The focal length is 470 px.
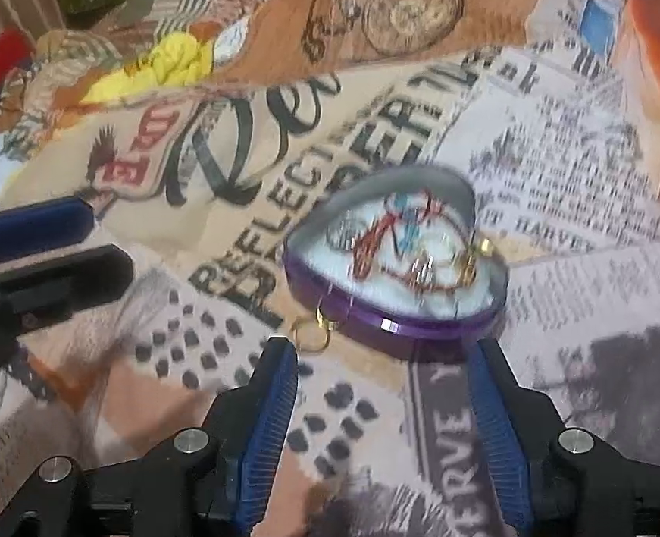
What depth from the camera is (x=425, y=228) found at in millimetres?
226

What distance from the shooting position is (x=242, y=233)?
276 mm

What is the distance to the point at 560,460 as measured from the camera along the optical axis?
0.230 feet

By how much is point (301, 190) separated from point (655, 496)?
0.254 meters

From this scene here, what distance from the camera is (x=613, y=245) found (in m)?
0.224

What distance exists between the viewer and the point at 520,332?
20.3 centimetres

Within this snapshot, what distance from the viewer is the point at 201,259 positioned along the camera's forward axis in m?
0.263

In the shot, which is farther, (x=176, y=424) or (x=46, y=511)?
(x=176, y=424)

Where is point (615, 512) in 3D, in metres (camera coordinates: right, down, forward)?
(0.043, 0.039, 0.055)

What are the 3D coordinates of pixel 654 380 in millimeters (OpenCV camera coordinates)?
(146, 54, 172)

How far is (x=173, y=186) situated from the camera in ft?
1.056

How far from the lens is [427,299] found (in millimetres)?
194

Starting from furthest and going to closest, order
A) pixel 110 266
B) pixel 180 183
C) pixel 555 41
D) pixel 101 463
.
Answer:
pixel 555 41 → pixel 180 183 → pixel 101 463 → pixel 110 266

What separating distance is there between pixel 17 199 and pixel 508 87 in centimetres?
44.3

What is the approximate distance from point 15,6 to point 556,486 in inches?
78.30

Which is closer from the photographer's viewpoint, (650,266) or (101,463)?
(101,463)

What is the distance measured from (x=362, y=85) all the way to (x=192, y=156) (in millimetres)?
152
